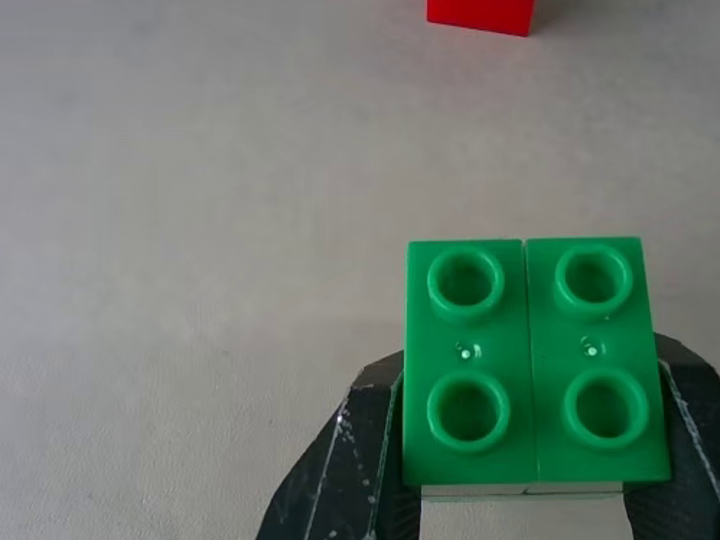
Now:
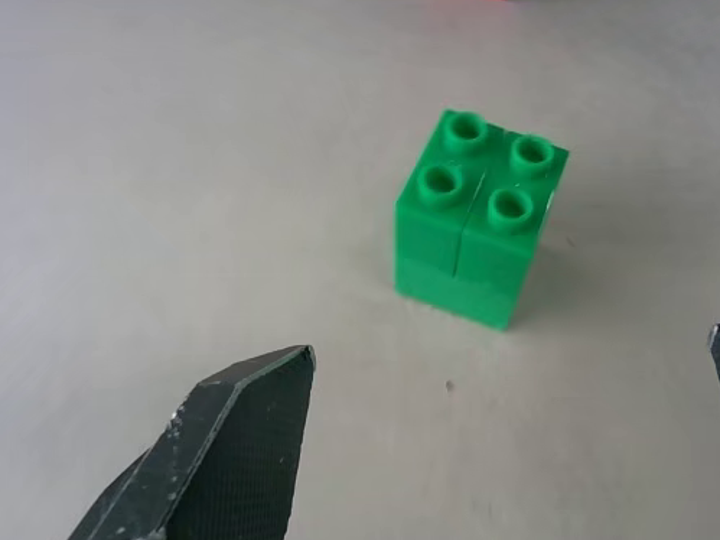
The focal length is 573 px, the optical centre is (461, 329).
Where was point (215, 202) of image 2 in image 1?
[194, 352]
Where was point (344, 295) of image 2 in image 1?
hidden
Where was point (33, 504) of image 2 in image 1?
out of view
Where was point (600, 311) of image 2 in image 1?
hidden
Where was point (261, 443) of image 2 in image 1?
on the gripper
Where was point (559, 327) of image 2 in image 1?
hidden
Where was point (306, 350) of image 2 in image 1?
on the gripper
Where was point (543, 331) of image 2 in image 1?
hidden
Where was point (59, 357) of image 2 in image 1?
out of view
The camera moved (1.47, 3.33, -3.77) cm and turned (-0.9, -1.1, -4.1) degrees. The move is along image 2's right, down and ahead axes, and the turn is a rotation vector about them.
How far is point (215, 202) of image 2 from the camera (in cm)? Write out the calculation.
Match in image 1: (194, 352)
Lens distortion: small
Corrected for the turn = (194, 352) rotated by (0.9, 1.1, 4.1) degrees = (207, 324)
Parallax in y = 324 - 202 = 122 px
Pixels from centre = 324 - 329 = -5 px
Depth = (focal length * move down - pixels from centre * move ahead) / parallax = (573 * 3.33 - (-5) * (-3.77)) / 122 = (1908.09 - 18.85) / 122 = 1889.24 / 122 = 15.5 cm
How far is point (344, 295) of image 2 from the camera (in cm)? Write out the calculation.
Match in image 1: hidden, so can't triangulate
Estimated depth ≈ 14.6 cm
